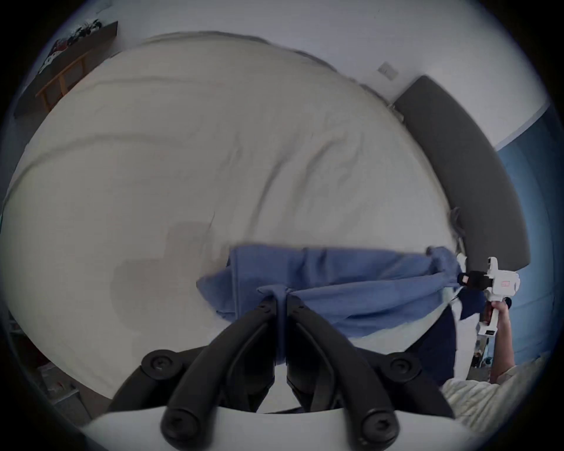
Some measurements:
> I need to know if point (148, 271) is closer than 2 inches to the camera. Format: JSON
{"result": false}
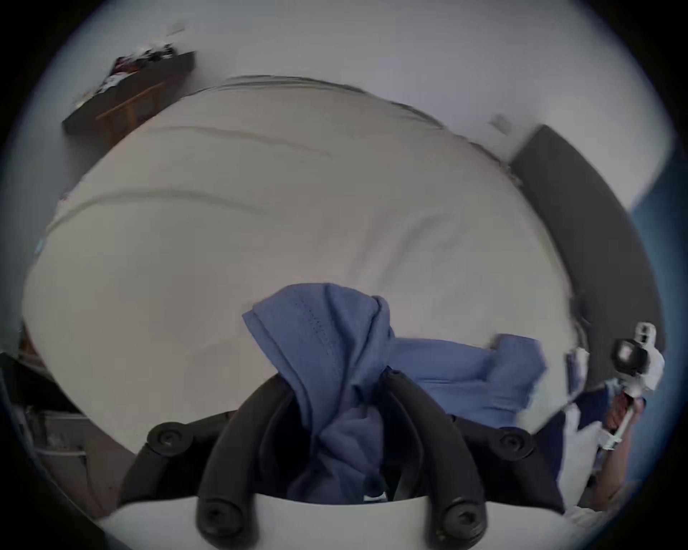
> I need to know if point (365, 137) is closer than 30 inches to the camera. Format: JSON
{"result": true}
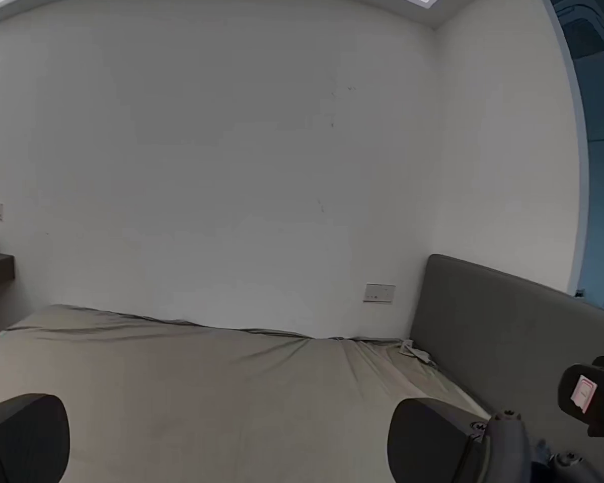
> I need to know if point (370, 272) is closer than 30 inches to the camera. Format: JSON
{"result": false}
